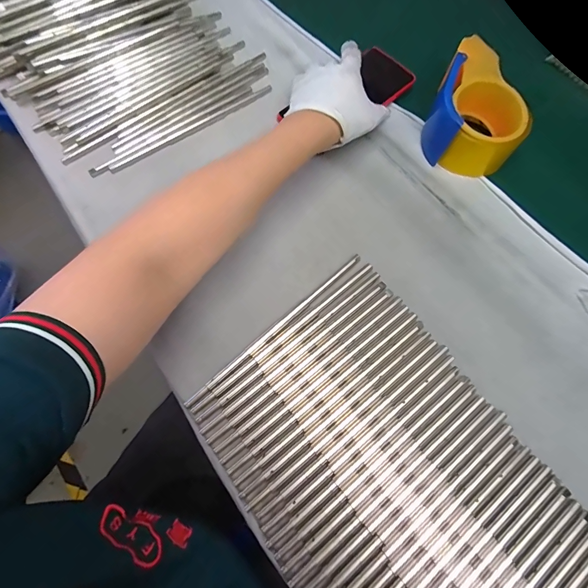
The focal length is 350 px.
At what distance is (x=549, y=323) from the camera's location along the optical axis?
324 millimetres

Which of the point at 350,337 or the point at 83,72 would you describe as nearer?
the point at 350,337

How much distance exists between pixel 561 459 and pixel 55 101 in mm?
636

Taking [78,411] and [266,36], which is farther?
[266,36]

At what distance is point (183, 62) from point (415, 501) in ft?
1.746

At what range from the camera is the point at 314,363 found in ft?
1.033

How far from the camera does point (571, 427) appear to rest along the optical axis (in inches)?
11.76

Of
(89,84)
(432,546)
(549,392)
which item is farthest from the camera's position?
(89,84)

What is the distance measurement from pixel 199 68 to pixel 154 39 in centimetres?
7.3

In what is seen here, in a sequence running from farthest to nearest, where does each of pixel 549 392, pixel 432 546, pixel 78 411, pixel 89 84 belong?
pixel 89 84 > pixel 549 392 > pixel 432 546 > pixel 78 411

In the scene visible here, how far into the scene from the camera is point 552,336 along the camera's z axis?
0.321 metres

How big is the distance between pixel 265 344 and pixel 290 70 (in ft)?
1.113

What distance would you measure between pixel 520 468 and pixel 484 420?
4.3cm

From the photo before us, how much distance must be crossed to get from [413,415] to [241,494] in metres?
0.157

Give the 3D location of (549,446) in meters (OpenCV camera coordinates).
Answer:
(0.215, 0.128, 0.291)

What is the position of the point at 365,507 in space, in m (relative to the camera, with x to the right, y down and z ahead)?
(0.057, 0.170, 0.276)

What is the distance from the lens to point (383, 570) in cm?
26.2

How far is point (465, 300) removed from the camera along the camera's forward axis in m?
0.339

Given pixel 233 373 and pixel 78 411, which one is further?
pixel 233 373

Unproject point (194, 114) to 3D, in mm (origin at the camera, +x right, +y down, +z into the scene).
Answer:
(-120, -215, 416)

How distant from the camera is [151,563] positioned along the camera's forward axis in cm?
21.8

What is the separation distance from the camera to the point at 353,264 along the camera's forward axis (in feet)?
1.146

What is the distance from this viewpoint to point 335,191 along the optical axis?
36.5cm
